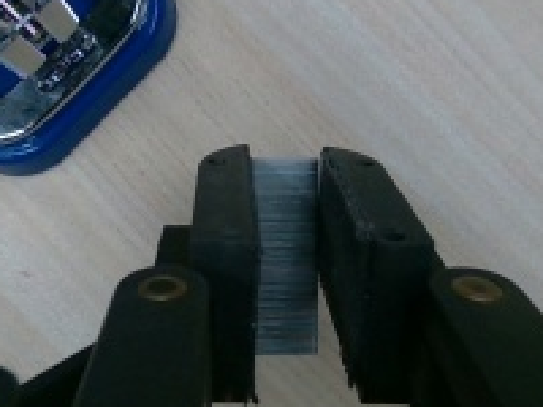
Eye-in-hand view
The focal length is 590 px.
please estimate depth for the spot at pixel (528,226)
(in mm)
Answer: Looks like 140 mm.
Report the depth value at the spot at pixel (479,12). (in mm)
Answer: 140 mm or so.
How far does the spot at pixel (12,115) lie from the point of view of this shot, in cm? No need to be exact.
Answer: 11 cm, roughly.
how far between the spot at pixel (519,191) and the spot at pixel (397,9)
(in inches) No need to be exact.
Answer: approx 2 in
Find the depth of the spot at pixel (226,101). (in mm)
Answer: 134 mm, roughly.
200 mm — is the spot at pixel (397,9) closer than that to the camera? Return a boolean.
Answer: True
